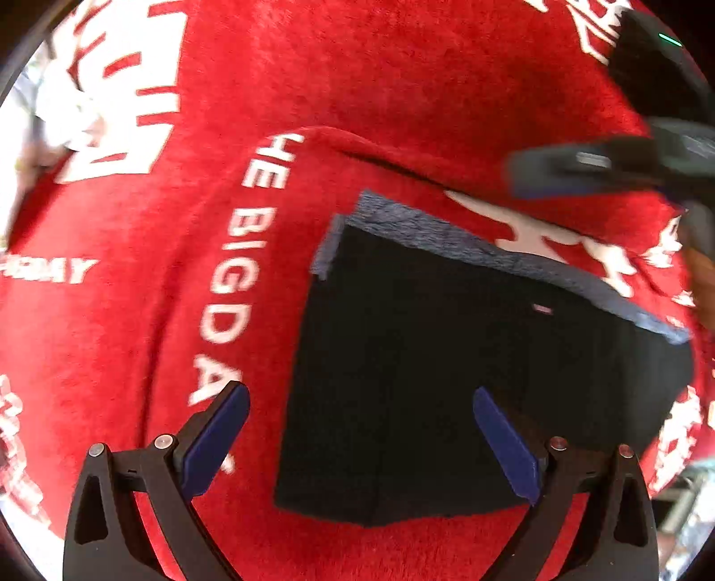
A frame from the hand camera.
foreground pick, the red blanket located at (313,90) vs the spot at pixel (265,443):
the spot at pixel (265,443)
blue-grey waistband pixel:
(447,237)
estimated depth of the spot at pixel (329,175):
8.3 inches
